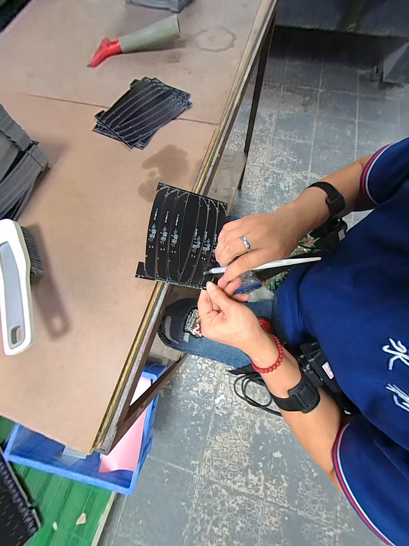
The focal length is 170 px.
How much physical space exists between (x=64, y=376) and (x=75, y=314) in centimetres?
7.7

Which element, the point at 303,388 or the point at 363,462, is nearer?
the point at 363,462

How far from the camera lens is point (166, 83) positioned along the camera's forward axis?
0.377 m

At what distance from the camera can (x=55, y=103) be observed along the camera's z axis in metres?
0.382

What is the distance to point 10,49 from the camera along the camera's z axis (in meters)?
0.415

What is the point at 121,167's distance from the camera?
1.054 ft

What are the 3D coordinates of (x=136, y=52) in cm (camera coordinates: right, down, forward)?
(-16.0, -51.7, 40.8)

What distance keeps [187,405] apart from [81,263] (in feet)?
3.045

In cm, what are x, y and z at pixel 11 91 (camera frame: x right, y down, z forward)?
(-43.9, -41.1, 39.6)

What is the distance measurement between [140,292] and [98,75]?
0.527 metres

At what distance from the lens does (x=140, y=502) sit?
797mm

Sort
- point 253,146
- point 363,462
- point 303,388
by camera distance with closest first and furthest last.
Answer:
point 363,462 → point 303,388 → point 253,146

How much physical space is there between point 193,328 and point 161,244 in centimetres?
25.3

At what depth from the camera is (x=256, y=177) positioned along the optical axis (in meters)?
1.185

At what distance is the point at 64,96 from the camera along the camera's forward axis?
1.254 ft

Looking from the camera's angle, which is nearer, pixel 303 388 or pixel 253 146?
pixel 303 388

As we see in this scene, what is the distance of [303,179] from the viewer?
1.156m

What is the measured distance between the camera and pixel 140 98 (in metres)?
0.364

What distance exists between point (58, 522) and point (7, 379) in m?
1.003

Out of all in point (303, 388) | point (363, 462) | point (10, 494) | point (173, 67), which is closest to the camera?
point (363, 462)

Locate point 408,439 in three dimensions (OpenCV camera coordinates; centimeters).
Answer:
(16.5, 13.4, 14.0)

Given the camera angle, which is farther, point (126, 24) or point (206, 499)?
point (206, 499)

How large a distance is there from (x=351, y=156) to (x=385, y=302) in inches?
59.75
